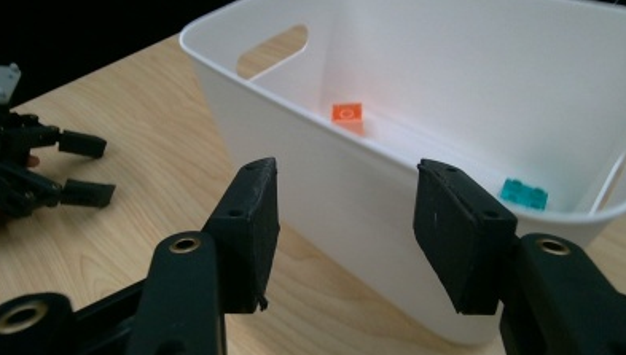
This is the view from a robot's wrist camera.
Pixel column 383, row 271 is at a depth of 20.4 cm.
Of the teal brick seen at column 524, row 193 and the orange brick seen at column 348, row 112, the one in front from the camera's view is the teal brick.
In camera coordinates, pixel column 182, row 99 has a depth of 44.9 cm.
The distance from the camera to pixel column 182, row 161 is 36.7 cm.
As far as I can tell, pixel column 324, row 140 is 15.5 cm from the camera.
Subtracting the depth of pixel column 618, row 225 from that of pixel column 152, row 112 gives 17.4 cm.
